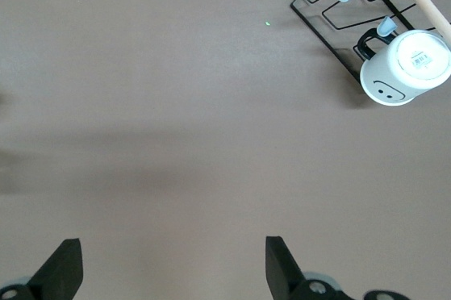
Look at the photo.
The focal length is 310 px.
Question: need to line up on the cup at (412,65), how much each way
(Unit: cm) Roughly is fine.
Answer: 31 cm right and 12 cm up.

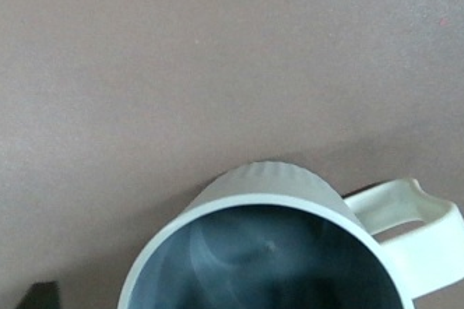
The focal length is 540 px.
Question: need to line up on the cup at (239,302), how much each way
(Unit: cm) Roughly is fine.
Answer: 2 cm right and 2 cm down.

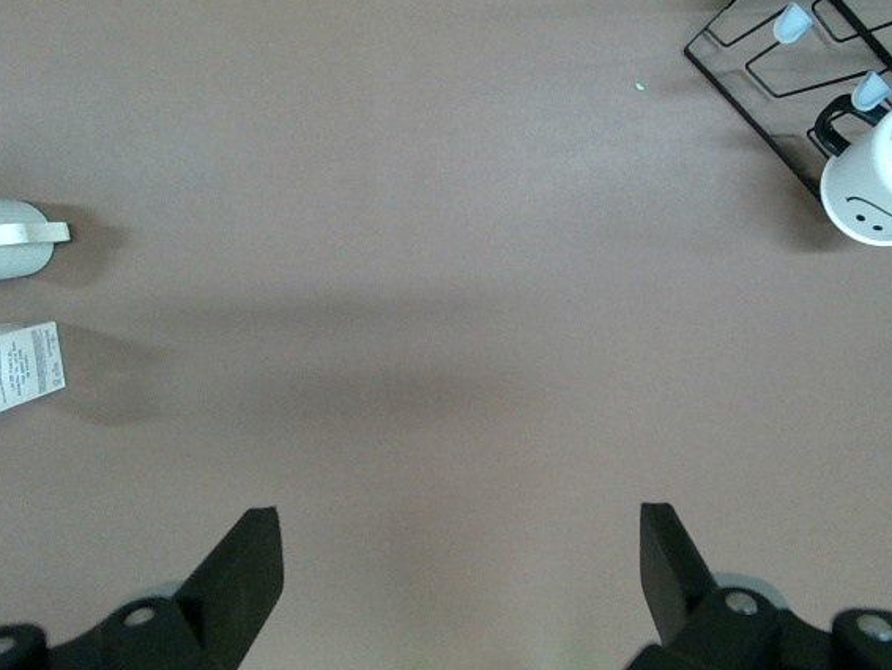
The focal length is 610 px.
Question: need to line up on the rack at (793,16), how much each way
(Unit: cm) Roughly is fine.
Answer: 21 cm right and 22 cm up.

